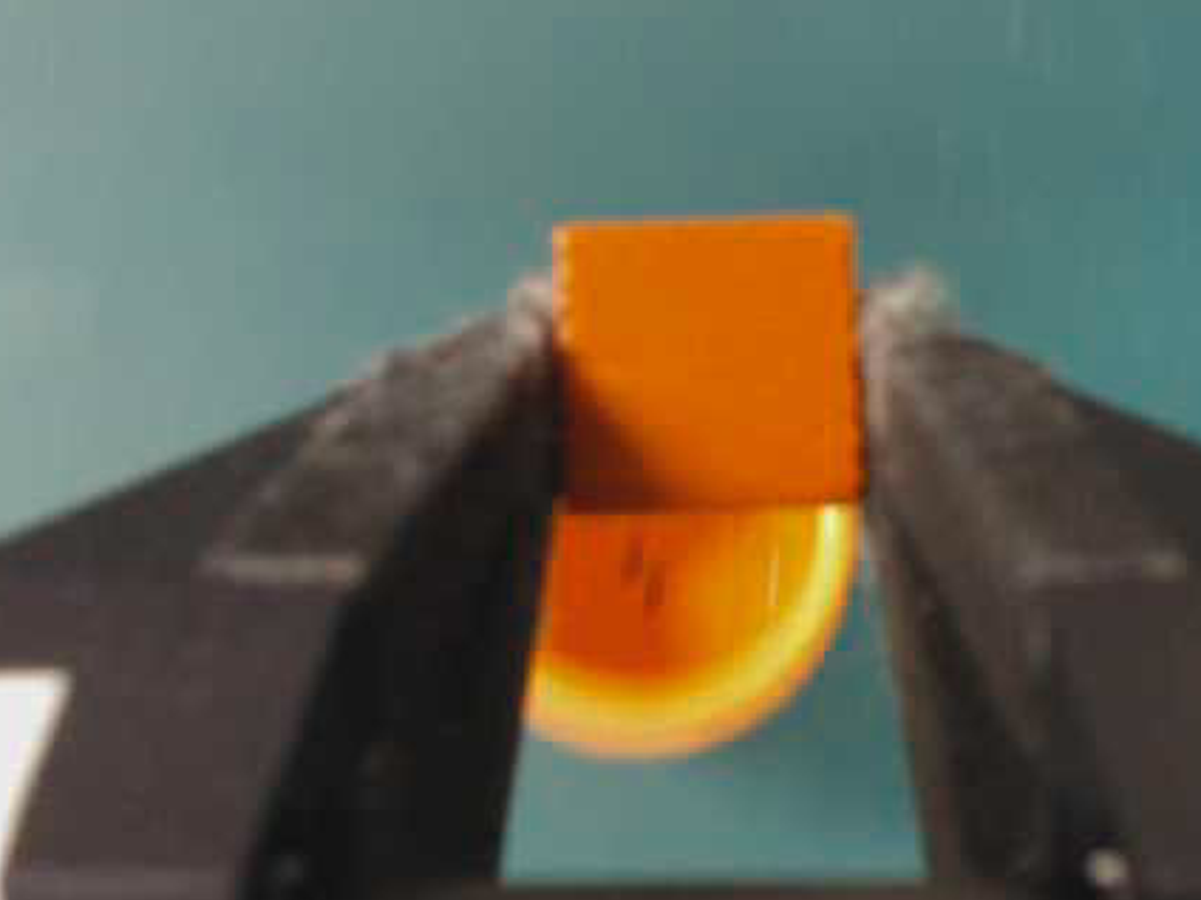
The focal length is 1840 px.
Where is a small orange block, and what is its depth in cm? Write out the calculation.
Position in the image: (706, 329)
Edges: (565, 369), (857, 359)
Size in the image = sqrt((857 - 565)^2 + (369 - 359)^2) = 292 px
Physical size: about 2.5 cm
Depth = focal length * physical size / size in the image = 1840 * 2.5 / 292 = 15.8 cm
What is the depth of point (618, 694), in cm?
26.0
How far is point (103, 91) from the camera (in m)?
0.331
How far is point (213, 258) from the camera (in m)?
0.323
